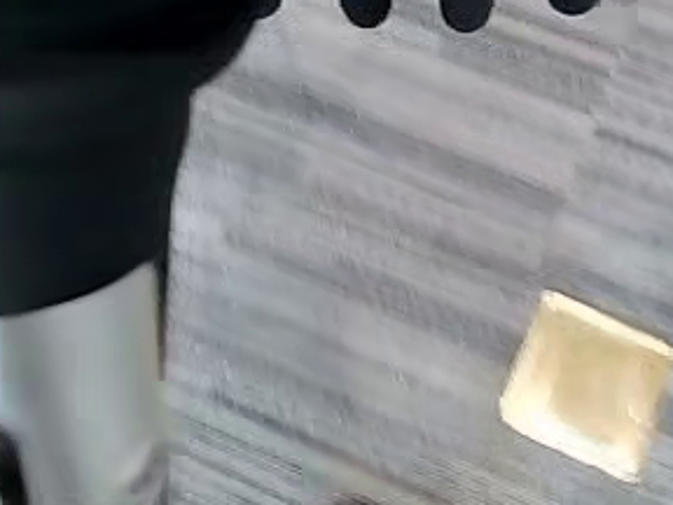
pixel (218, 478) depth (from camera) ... 61.2 cm.
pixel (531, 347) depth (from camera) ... 59.1 cm.
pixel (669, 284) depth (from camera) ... 57.1 cm.
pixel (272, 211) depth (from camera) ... 63.0 cm.
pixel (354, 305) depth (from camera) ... 60.9 cm.
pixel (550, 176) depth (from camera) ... 59.9 cm.
